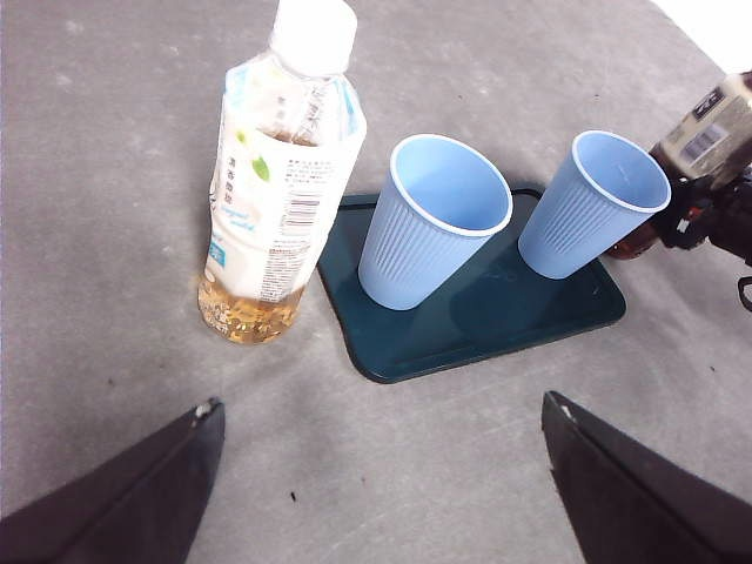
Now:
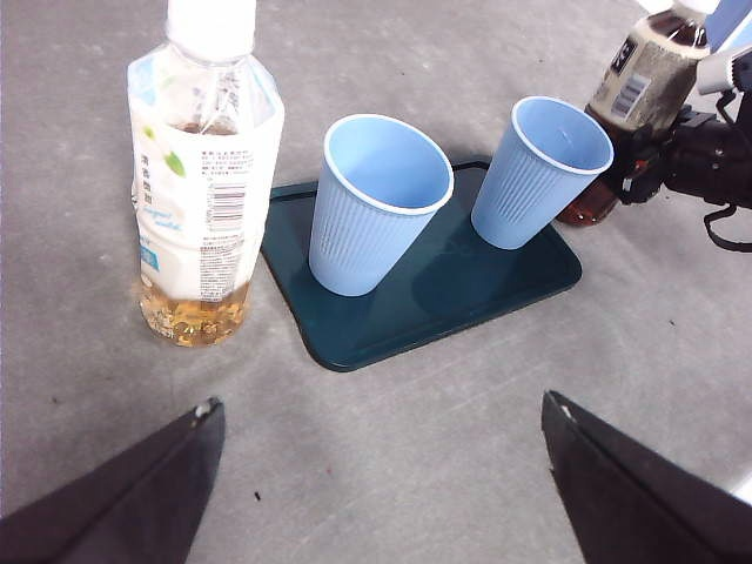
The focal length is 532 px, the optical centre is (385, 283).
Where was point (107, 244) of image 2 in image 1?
[170, 237]
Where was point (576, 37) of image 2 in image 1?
[633, 74]
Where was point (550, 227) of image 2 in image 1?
[597, 261]
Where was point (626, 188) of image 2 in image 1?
[681, 230]
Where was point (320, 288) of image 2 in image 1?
[366, 298]
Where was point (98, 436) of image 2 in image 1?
[147, 421]
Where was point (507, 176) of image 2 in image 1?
[560, 206]
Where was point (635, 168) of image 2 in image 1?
[688, 214]
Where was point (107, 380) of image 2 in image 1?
[160, 367]
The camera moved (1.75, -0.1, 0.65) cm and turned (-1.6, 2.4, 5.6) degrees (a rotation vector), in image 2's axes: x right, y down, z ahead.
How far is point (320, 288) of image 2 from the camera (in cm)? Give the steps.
Same point in image 1: (366, 298)
Lens distortion: small
With the camera's turn undone = (366, 298) rotated by (1.6, -2.4, -5.6) degrees = (345, 286)
Shift in x = 345 - 320 = 25 px
Pixels from centre = 345 - 385 = -40 px
Depth = (focal length * move right - pixels from centre * move ahead) / shift = (532 * 1.75 - (-40) * 0.65) / 25 = (931 - (-26)) / 25 = 957 / 25 = 38.3 cm
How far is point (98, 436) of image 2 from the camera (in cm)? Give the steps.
Same point in image 1: (147, 421)
Lens distortion: small
With the camera's turn undone = (147, 421) rotated by (1.6, -2.4, -5.6) degrees = (136, 432)
Shift in x = 136 - 98 = 38 px
Pixels from centre = 136 - 385 = -249 px
Depth = (focal length * move right - pixels from centre * move ahead) / shift = (532 * 1.75 - (-249) * 0.65) / 38 = (931 - (-161.85)) / 38 = 1092.85 / 38 = 28.8 cm
